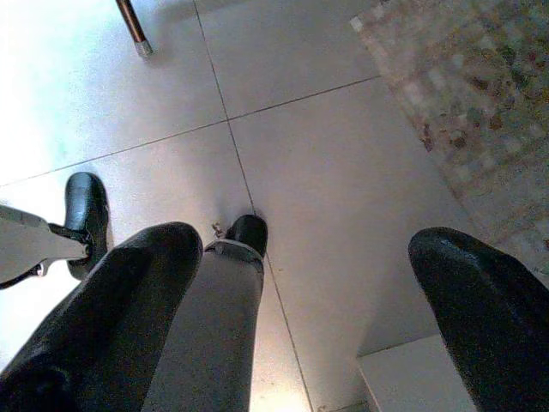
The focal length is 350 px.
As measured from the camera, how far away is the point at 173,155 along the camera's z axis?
0.612 m

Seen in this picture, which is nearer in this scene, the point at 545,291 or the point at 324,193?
the point at 545,291

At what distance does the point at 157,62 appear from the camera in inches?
23.84

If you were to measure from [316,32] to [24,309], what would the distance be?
2.383ft

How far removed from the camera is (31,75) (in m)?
0.606

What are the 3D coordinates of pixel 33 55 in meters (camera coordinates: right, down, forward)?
(-0.424, -0.259, 0.604)

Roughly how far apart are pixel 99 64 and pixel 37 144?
0.180 meters

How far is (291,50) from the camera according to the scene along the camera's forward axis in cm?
61.0

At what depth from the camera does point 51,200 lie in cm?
61.5

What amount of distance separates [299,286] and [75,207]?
0.419m

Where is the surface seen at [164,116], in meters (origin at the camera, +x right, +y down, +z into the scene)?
(-0.195, -0.153, 0.610)

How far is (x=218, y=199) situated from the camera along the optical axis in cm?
61.7

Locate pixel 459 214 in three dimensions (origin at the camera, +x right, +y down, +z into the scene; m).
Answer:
(0.347, 0.022, 0.643)

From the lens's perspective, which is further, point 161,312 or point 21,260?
point 21,260

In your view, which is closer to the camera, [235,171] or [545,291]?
[545,291]

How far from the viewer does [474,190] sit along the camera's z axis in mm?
644

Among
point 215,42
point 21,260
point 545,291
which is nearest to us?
point 545,291

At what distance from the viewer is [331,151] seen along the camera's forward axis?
0.620m

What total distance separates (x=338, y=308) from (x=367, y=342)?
8.9 cm

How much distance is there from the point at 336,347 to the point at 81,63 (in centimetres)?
68.8

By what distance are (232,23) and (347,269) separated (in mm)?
483

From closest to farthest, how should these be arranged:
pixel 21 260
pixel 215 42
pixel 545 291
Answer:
pixel 545 291 < pixel 21 260 < pixel 215 42

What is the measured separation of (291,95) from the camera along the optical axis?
0.613m
